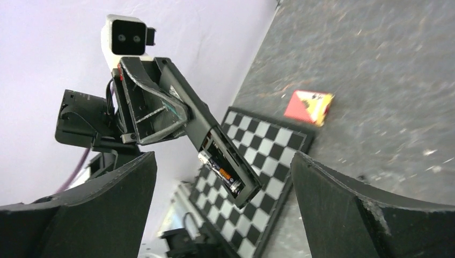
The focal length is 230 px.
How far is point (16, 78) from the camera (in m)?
0.52
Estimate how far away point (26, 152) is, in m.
0.56
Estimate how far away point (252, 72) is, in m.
0.71
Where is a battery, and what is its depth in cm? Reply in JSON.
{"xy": [233, 184], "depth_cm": 18.2}
